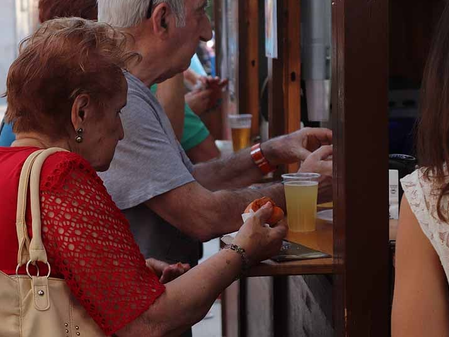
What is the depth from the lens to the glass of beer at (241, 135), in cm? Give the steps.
Edges: (238, 114), (239, 150)
True size across the view ≈ 18.1 cm
Size in the image = √((239 - 238)² + (150 - 114)²) = 36 px
Focal length ≈ 870 px
Depth = focal length · true size / size in the image = 870 · 18.1 / 36 = 437.4 cm
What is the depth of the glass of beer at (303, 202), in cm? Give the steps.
Edges: (300, 172), (300, 232)
True size across the view ≈ 16.6 cm
Size in the image = 232 - 172 = 60 px
Depth = focal length · true size / size in the image = 870 · 16.6 / 60 = 240.7 cm
